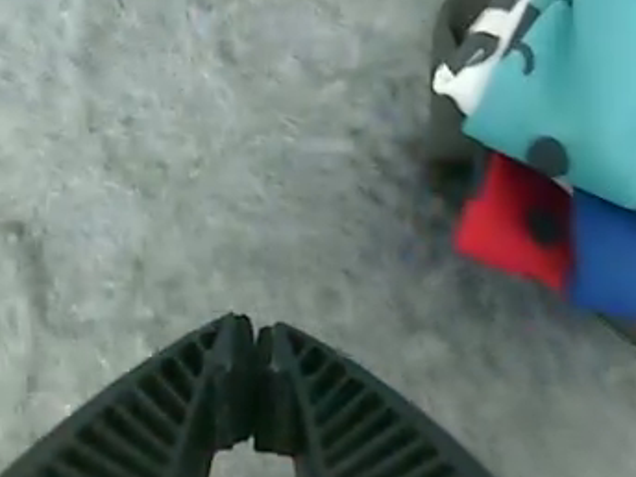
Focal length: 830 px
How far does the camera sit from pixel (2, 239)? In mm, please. approximately 213 mm
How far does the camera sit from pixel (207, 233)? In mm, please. approximately 217 mm
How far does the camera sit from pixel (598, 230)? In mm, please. approximately 170 mm
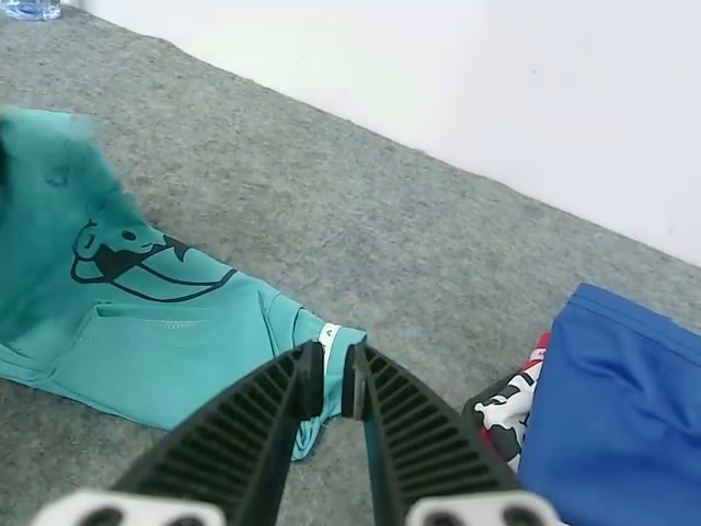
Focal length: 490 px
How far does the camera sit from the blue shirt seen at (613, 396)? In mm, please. approximately 301 mm
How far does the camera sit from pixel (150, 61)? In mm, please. approximately 560 mm
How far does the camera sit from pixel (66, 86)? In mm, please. approximately 494 mm
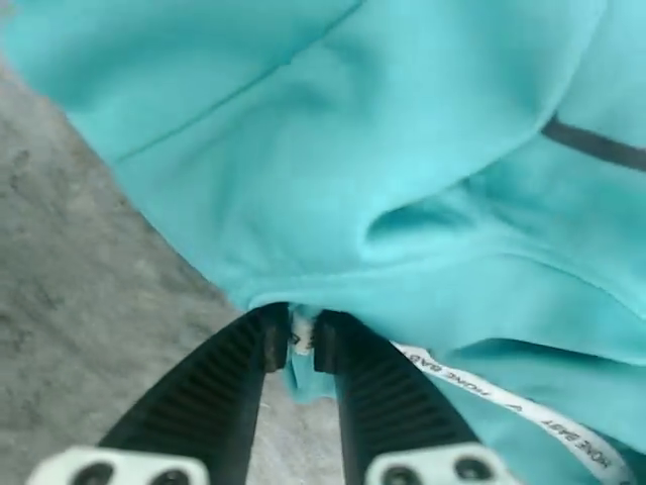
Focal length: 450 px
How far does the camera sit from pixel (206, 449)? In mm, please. approximately 84 mm
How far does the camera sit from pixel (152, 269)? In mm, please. approximately 115 mm
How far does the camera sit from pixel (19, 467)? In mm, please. approximately 137 mm
